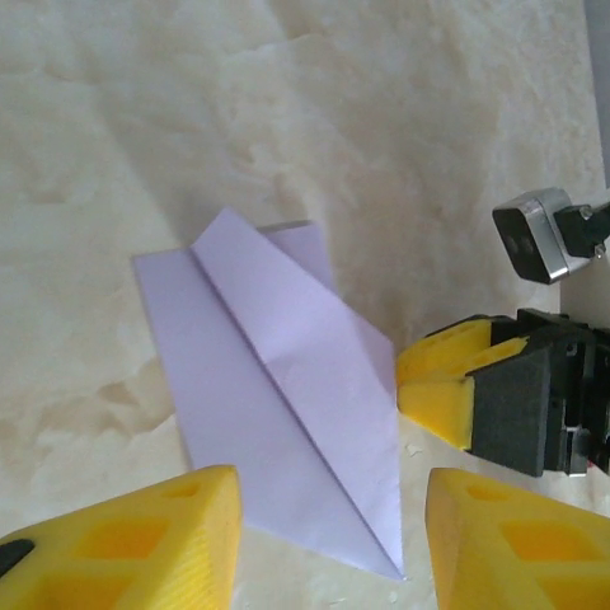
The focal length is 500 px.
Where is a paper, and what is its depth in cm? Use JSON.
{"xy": [280, 375], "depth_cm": 21.7}
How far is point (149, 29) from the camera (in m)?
0.197
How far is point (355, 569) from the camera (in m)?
0.249
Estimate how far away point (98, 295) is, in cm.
17.5
